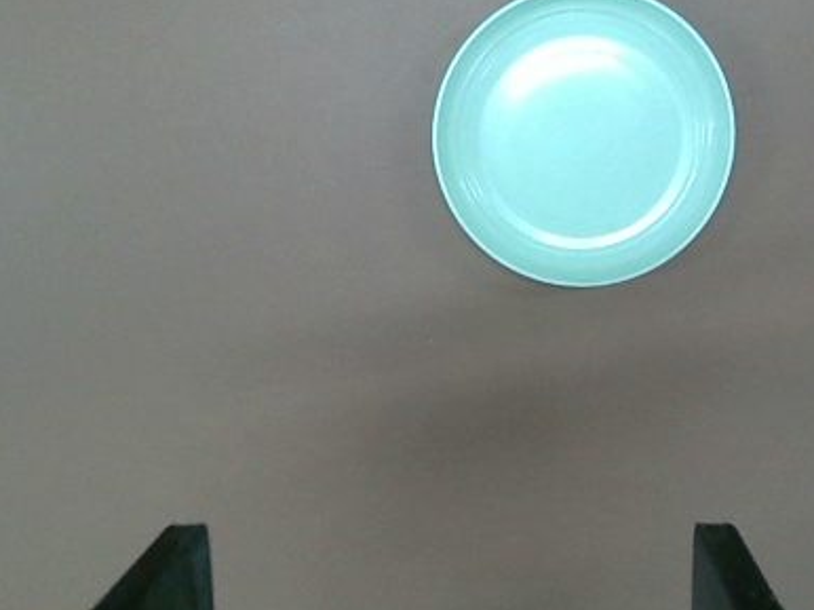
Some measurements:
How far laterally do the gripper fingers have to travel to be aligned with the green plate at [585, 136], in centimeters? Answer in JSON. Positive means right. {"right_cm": 6.2}
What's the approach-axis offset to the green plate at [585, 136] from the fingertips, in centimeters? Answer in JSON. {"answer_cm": 39.4}
